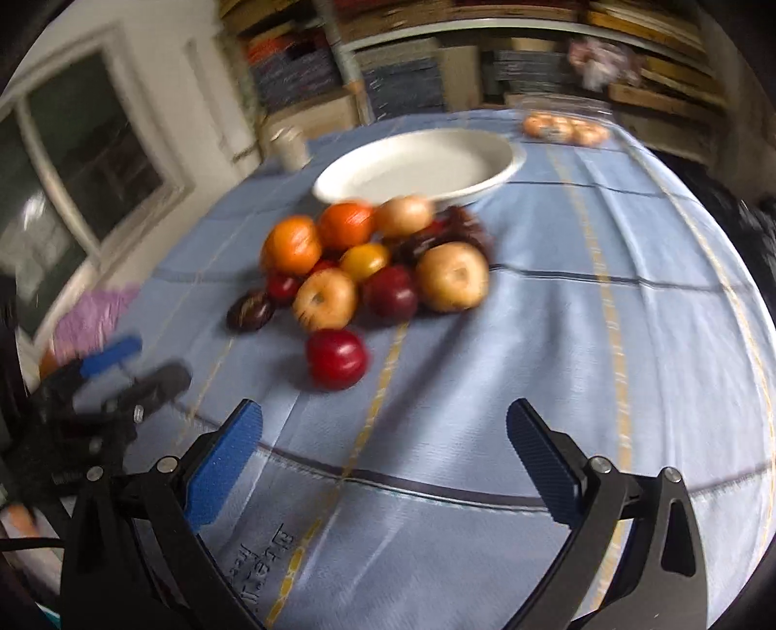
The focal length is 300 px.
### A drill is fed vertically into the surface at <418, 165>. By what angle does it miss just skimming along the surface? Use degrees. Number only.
88

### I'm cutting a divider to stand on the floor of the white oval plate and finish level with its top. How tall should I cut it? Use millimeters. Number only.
33

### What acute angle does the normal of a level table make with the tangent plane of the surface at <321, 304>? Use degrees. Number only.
56

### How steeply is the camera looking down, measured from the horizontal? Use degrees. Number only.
47

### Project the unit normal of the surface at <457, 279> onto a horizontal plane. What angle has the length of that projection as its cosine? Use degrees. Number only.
52

